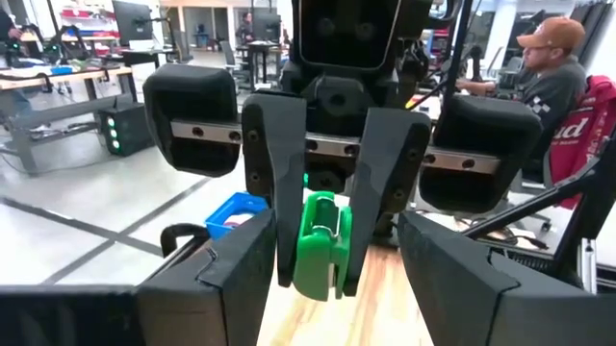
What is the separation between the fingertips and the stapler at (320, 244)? roughly 1.7cm
